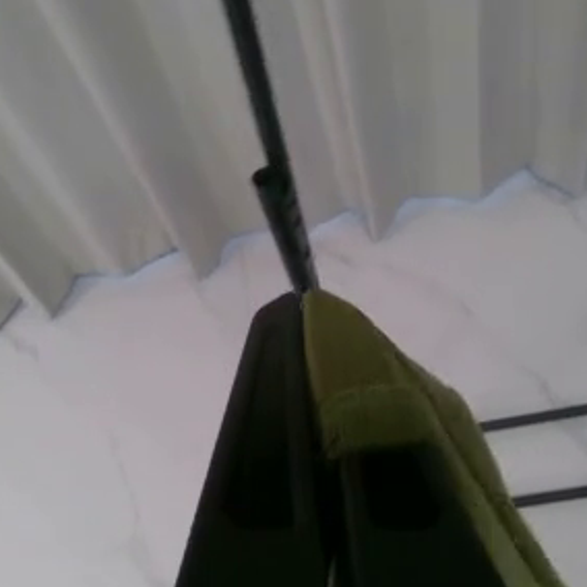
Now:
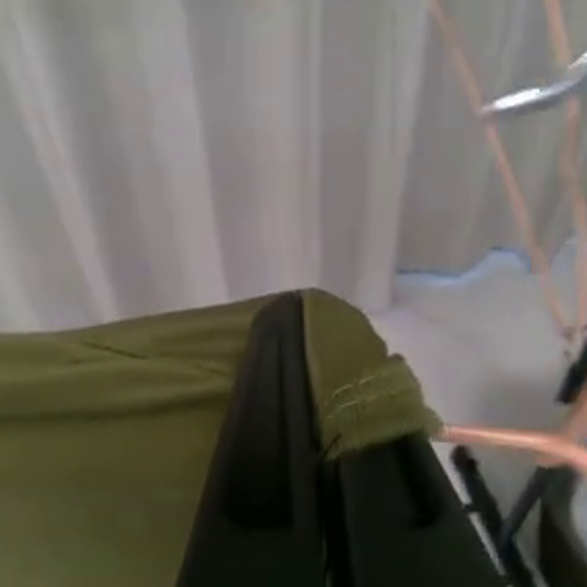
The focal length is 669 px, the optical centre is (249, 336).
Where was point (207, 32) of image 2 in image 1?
out of view
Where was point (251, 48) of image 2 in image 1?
out of view
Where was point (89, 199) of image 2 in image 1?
[349, 46]
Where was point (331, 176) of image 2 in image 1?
out of view
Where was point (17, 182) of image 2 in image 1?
[276, 34]
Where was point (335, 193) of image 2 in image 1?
out of view
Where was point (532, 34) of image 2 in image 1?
out of view
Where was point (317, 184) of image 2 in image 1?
out of view
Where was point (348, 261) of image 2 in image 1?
out of view
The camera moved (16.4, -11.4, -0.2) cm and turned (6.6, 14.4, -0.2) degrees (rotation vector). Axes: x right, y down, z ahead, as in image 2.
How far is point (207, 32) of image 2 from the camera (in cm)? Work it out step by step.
In image 1: out of view, so can't triangulate
Estimated depth ≈ 104.5 cm
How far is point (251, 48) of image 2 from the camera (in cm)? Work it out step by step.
In image 1: out of view, so can't triangulate
Estimated depth ≈ 109.8 cm
